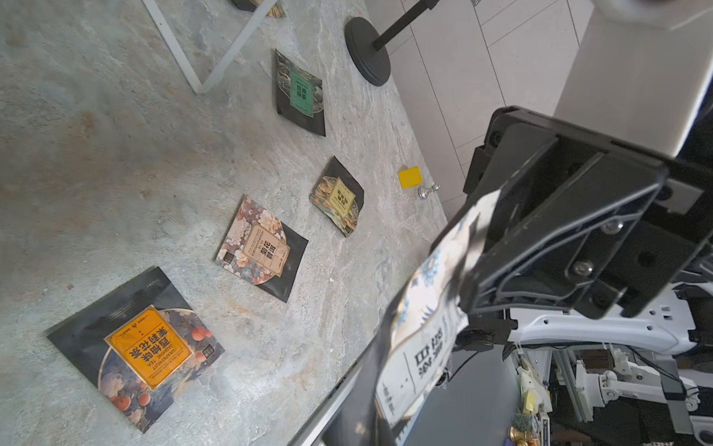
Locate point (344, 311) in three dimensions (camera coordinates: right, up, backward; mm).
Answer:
(-16, -109, -396)

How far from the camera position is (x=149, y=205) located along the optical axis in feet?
0.893

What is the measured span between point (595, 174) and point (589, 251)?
3.1cm

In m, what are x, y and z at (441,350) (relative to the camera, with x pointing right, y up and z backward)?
(0.027, -0.038, -0.094)

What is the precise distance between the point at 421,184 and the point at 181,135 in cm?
43.9

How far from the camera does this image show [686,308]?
34.4cm

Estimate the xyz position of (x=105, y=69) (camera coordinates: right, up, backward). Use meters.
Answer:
(-0.207, 0.118, -0.280)

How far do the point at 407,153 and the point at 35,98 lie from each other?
50.9 cm

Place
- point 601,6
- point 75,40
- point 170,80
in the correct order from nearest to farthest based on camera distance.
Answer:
point 601,6 < point 75,40 < point 170,80

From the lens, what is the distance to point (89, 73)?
0.270 meters

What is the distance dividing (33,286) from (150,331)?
7.3 cm

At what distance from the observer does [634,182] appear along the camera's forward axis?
0.340 feet

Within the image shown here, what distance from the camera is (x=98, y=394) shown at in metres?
0.214

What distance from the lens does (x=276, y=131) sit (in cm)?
39.5

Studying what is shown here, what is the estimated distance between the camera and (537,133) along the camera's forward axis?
125 millimetres

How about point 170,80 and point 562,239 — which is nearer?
point 562,239

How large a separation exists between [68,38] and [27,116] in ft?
0.240

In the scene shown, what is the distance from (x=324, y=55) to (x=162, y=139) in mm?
299

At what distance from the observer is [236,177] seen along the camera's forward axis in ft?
1.110

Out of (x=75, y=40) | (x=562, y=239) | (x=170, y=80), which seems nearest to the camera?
(x=562, y=239)

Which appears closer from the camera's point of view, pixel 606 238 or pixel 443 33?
pixel 606 238

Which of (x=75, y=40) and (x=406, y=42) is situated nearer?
(x=75, y=40)

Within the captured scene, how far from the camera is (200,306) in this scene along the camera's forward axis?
0.277 m
